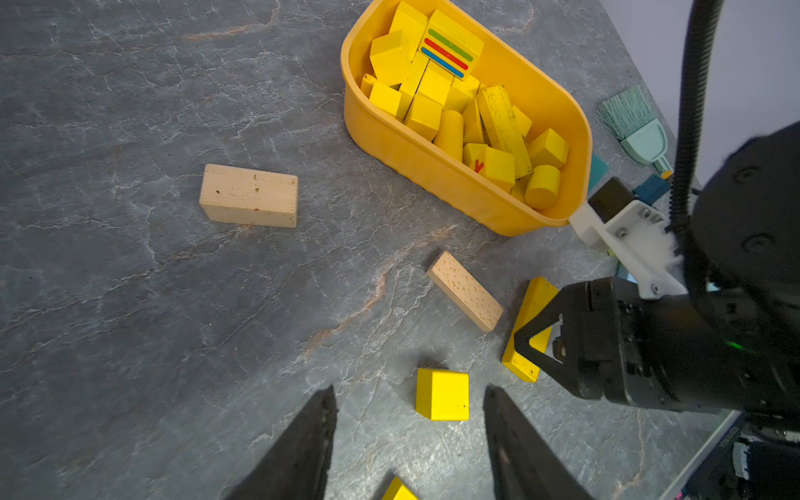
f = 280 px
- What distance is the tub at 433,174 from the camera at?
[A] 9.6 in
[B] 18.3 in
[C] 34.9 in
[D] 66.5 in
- [A] 9.6 in
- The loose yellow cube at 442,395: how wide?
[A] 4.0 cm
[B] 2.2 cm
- [A] 4.0 cm
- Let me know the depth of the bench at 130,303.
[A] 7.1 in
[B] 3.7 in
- [A] 7.1 in
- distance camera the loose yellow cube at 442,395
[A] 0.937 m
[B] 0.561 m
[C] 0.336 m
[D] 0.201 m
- [D] 0.201 m
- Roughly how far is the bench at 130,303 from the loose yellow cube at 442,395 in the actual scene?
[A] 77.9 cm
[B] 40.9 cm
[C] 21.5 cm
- [C] 21.5 cm
